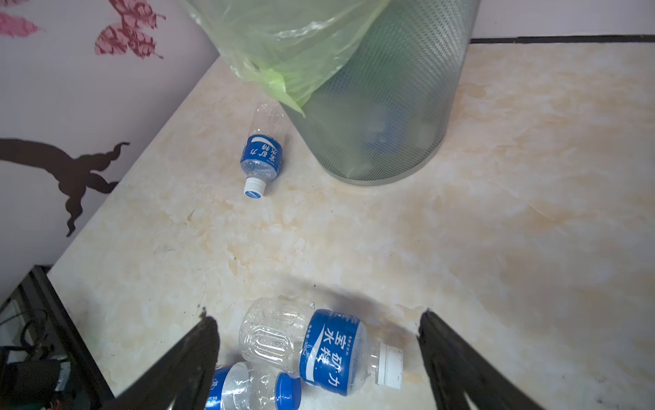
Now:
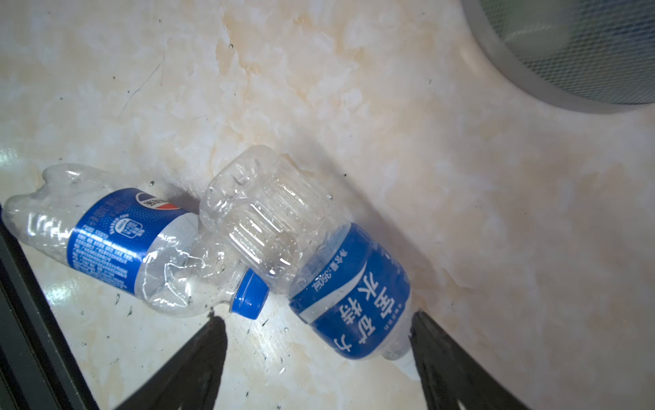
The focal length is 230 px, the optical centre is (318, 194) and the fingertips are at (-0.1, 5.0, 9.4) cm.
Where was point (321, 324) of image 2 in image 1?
[316, 375]
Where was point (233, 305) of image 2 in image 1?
[277, 404]
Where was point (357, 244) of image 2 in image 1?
[317, 318]
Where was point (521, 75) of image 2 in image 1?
[369, 182]
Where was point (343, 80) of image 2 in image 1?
[292, 238]
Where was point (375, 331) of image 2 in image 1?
[342, 359]
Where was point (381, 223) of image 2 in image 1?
[346, 300]
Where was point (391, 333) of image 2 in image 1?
[352, 355]
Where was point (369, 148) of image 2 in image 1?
[320, 262]
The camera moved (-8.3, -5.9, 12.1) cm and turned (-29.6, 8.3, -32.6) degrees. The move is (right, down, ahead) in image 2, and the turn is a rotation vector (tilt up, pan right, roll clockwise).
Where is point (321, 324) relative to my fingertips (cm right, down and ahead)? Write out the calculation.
In image 1: (316, 375)
Lens distortion: small
Without the rotation = (316, 375) rotated by (29.6, -8.3, 32.6) degrees = (235, 205)
Disparity in y = 205 - 324 = -119 px
Pixels from centre = 205 - 194 = 11 px
Depth = (focal length * move down - pixels from centre * move ahead) / disparity = (230 * (-5.9) - 11 * 12.1) / (-119) = (-1357 - 133.1) / (-119) = -1490.1 / (-119) = 12.5 cm
Right of the camera ≈ 0.2 cm
Down from the camera ≈ 6.6 cm
Offset = (right, down, depth) - fingertips = (0.2, 6.6, 12.5) - (-0.1, 5.0, 9.4) = (0.3, 1.6, 3.1) cm
Between the fingers? no
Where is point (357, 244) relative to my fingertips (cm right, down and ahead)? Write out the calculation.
In image 1: (317, 318)
Lens distortion: small
Without the rotation = (317, 318) rotated by (29.6, -8.3, 32.6) degrees = (257, 169)
Disparity in x = 257 - 357 = -100 px
Pixels from centre = 257 - 318 = -61 px
Depth = (focal length * move right - pixels from centre * move ahead) / disparity = (230 * (-8.3) - (-61) * 12.1) / (-100) = (-1909 - (-738.1)) / (-100) = -1170.9 / (-100) = 11.7 cm
Right of the camera = (x - centre x) * depth / focal length = (357 - 318) * 11.7 / 230 = 2.0 cm
Down from the camera = (y - centre y) * depth / focal length = (244 - 194) * 11.7 / 230 = 2.5 cm
Offset = (right, down, depth) - fingertips = (2.0, 2.5, 11.7) - (-0.1, 5.0, 9.4) = (2.1, -2.5, 2.3) cm
Between the fingers? no
